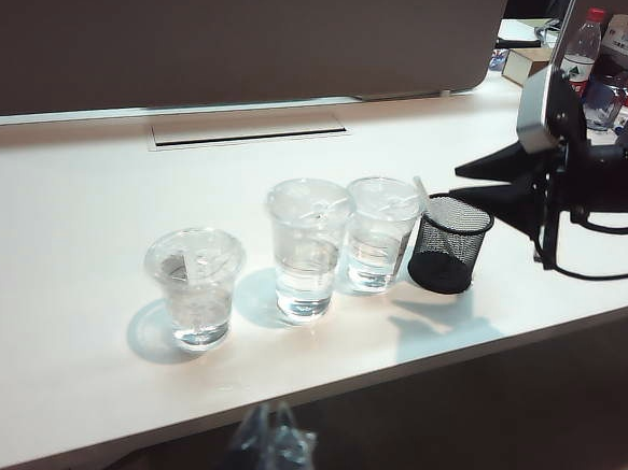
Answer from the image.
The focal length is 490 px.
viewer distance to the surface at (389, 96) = 115cm.
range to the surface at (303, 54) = 102cm.
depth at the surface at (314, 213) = 49cm.
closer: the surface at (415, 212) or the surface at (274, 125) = The surface at (415, 212).
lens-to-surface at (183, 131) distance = 95cm.
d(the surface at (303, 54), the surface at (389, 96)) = 25cm.
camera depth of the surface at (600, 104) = 108cm.
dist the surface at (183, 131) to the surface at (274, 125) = 18cm.
